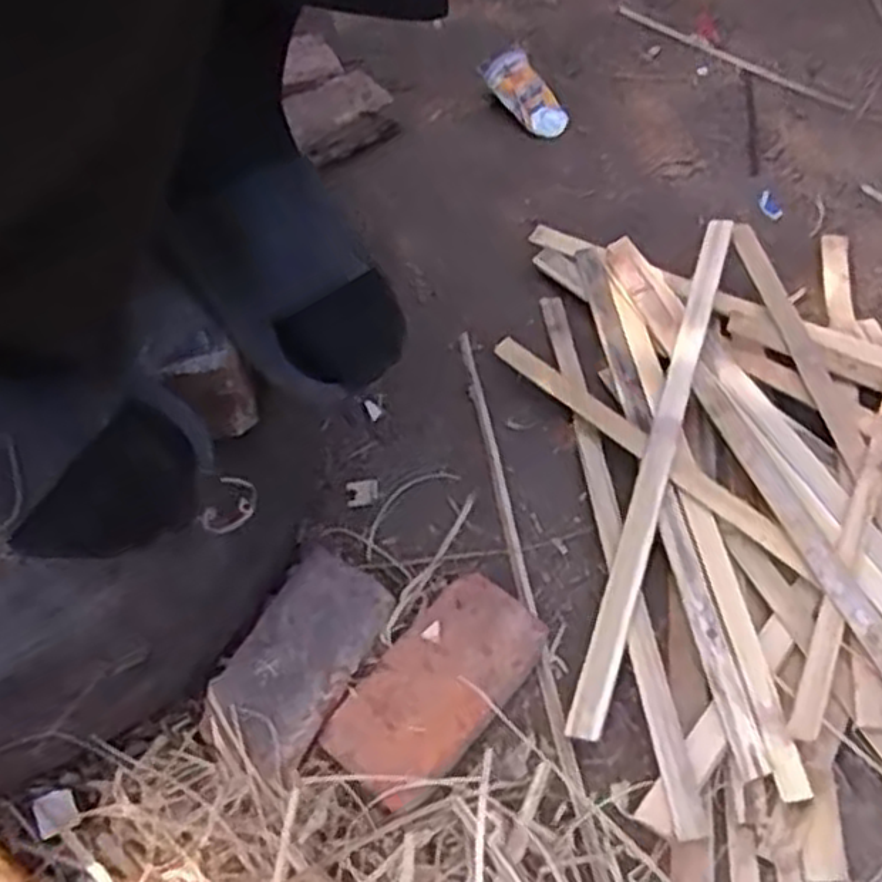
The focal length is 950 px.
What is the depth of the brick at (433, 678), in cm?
70.7
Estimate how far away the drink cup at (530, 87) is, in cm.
108.5
